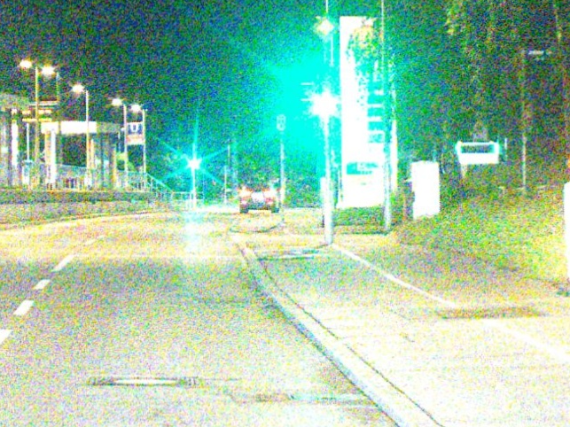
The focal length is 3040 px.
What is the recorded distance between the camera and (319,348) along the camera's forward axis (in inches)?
1046

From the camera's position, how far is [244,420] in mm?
18686

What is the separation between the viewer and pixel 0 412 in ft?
62.9

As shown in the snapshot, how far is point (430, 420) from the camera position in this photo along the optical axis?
58.8ft

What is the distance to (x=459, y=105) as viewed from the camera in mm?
76978

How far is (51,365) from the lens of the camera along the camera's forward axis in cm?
2395

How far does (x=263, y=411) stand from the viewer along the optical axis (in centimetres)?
1959

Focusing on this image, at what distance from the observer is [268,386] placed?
21875mm
